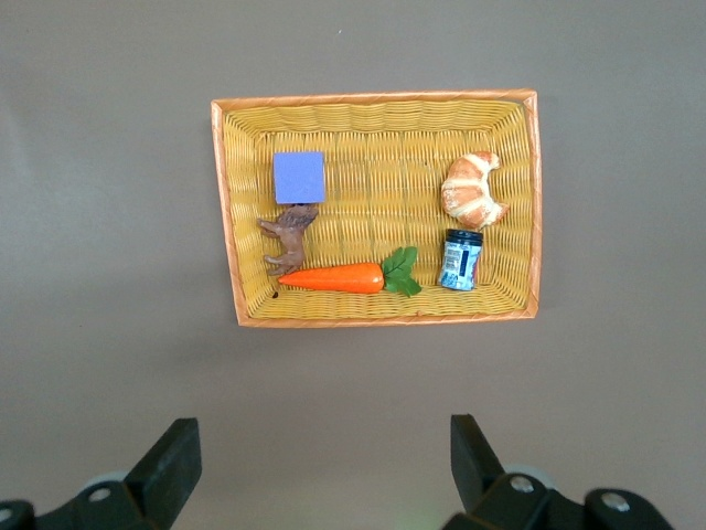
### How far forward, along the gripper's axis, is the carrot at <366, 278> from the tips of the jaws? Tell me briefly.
I'd say 16.4 inches.

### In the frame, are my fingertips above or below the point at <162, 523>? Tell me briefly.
In the frame, the fingertips are above the point at <162, 523>.

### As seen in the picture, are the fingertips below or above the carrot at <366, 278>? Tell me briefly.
The fingertips appear below the carrot at <366, 278> in the picture.

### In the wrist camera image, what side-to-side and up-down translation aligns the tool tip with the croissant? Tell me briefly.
6.2 inches to the right and 3.9 inches up to line up with the croissant.

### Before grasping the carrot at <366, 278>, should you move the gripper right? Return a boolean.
true

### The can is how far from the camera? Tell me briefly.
The can sits about 22.1 inches away.

